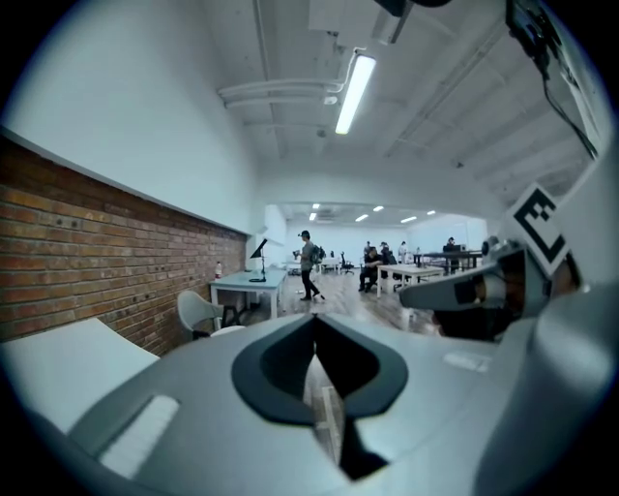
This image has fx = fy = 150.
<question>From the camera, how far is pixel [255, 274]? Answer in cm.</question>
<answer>Approximately 213cm.</answer>
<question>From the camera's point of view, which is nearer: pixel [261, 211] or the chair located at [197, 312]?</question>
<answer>Looks like the chair located at [197, 312].</answer>
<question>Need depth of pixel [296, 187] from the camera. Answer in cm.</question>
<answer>Estimated at 286cm.</answer>
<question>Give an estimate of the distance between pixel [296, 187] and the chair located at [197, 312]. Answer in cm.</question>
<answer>My estimate is 264cm.</answer>
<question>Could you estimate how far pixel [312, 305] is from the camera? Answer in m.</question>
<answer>I'd say 2.83m.</answer>
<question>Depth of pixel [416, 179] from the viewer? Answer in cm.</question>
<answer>Estimated at 305cm.</answer>
